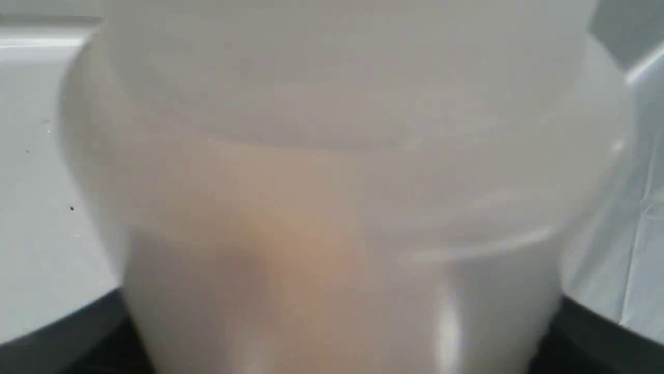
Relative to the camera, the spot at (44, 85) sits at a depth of 24.6 centimeters.
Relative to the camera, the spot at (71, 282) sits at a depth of 27.3 centimeters.
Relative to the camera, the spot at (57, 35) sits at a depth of 25.1 centimeters.
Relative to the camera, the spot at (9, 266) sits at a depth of 23.7 centimeters.
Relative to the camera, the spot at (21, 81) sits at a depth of 23.4 centimeters.
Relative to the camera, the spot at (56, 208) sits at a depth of 25.9 centimeters.
